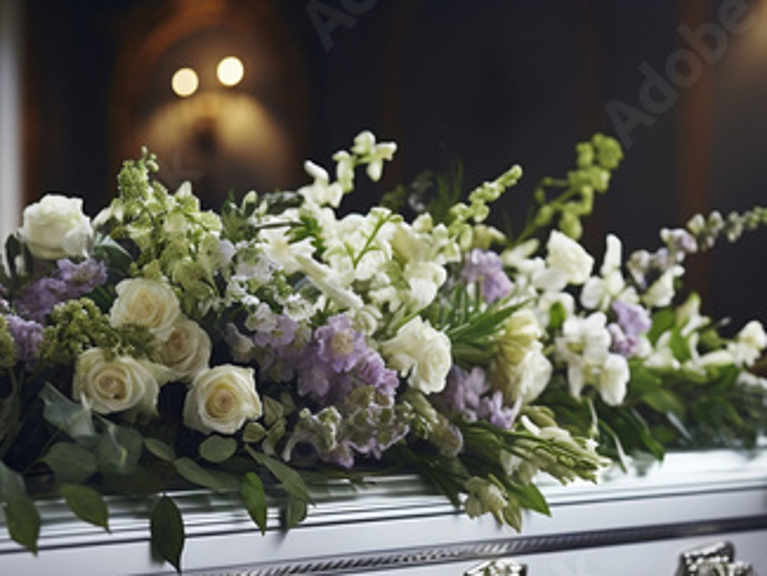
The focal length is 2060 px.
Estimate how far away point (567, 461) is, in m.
1.978
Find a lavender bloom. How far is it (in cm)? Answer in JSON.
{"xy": [341, 364], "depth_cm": 184.4}
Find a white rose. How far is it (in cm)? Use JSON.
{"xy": [116, 383], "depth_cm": 175.2}
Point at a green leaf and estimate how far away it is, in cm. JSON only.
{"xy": [168, 532], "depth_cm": 170.7}
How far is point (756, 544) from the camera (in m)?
2.277
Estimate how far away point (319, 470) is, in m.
1.895
